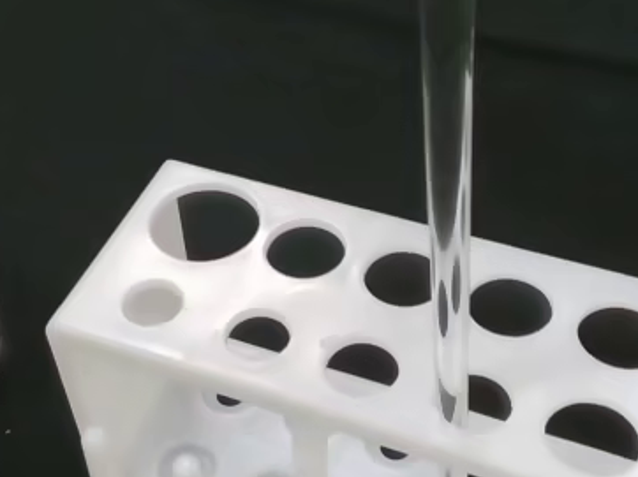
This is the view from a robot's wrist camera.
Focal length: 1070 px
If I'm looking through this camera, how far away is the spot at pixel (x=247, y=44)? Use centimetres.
51.3

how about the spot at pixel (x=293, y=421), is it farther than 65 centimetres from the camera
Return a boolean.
false

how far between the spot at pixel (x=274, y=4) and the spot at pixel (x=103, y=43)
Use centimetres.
8.6

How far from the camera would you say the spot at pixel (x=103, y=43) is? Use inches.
20.3

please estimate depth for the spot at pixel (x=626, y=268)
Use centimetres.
40.7

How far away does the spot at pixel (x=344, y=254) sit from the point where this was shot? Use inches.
12.1

